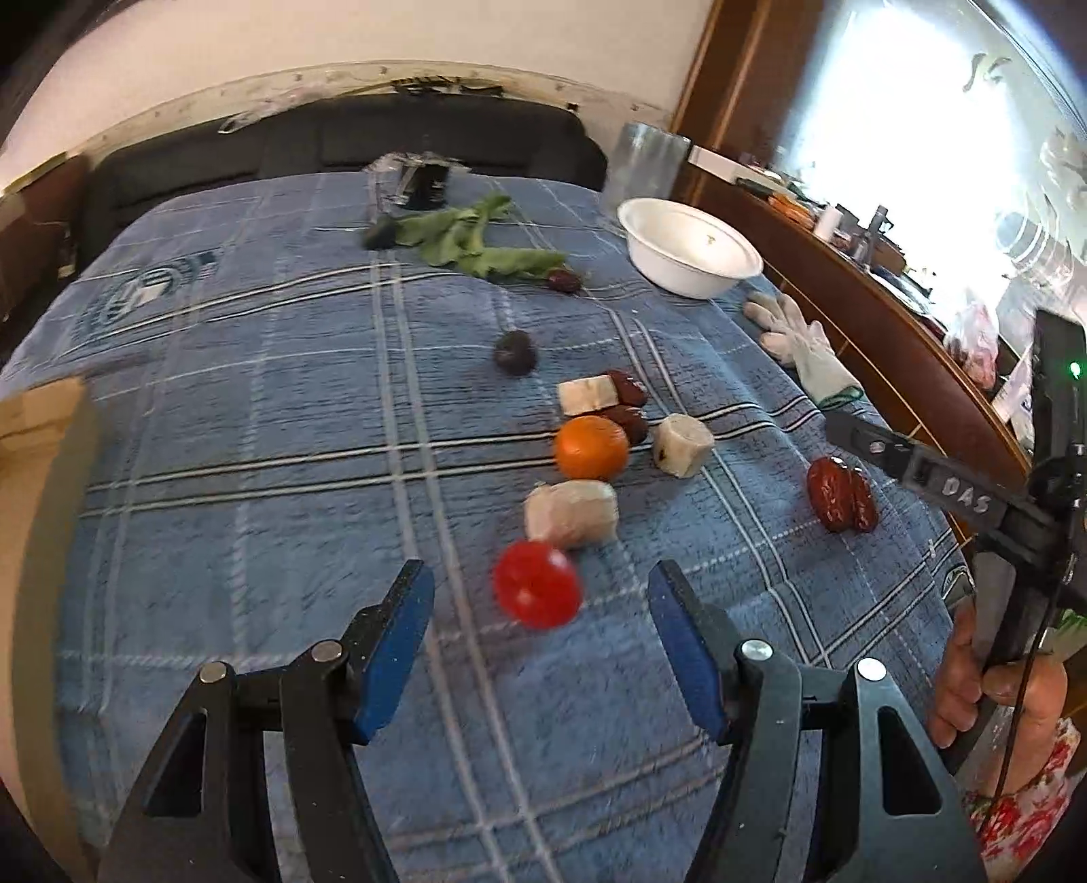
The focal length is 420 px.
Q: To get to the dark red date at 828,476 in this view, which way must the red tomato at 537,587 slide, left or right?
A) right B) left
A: A) right
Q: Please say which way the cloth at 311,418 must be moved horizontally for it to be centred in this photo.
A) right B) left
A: A) right
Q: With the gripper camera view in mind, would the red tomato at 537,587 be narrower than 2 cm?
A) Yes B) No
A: B) No
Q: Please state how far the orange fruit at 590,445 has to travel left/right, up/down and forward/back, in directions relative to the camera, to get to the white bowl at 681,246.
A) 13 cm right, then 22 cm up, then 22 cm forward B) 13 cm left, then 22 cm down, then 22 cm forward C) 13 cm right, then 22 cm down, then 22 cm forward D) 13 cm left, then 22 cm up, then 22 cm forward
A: A) 13 cm right, then 22 cm up, then 22 cm forward
